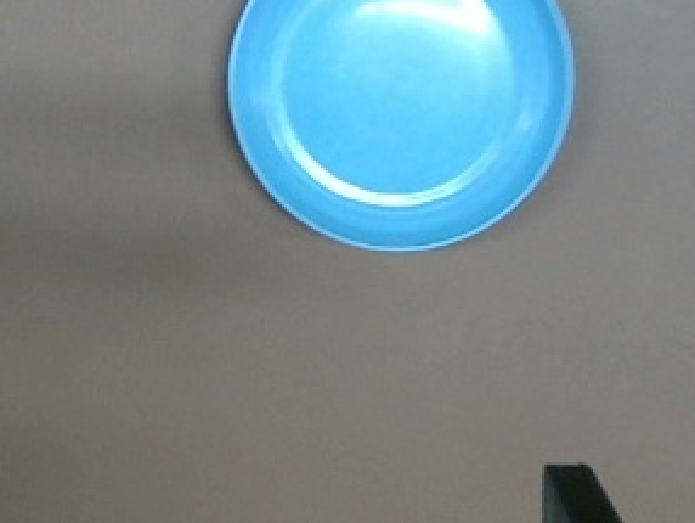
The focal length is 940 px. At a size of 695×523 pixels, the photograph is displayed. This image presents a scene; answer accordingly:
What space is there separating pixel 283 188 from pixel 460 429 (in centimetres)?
19.5

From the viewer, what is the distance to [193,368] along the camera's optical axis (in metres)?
0.60

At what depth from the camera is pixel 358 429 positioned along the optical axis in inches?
24.24

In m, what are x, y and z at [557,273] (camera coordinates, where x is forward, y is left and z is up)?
(0.591, -0.130, -0.006)

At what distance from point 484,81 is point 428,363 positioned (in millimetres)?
180

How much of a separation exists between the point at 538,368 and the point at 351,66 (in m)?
0.22

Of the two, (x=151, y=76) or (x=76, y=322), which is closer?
(x=151, y=76)

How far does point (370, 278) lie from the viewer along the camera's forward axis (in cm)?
58.9

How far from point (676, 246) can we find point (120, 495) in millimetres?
385

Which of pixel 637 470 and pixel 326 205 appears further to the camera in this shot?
pixel 637 470

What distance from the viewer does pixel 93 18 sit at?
541mm

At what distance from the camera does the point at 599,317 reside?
23.61 inches

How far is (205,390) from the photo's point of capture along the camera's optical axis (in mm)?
606

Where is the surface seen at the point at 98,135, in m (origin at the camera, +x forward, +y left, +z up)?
(0.560, 0.150, 0.077)

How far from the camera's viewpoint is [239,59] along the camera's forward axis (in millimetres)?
528

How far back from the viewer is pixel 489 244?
58.5cm

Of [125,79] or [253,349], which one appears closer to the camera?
[125,79]

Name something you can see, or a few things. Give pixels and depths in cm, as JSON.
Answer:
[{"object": "blue plate", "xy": [402, 81], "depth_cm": 55.2}]
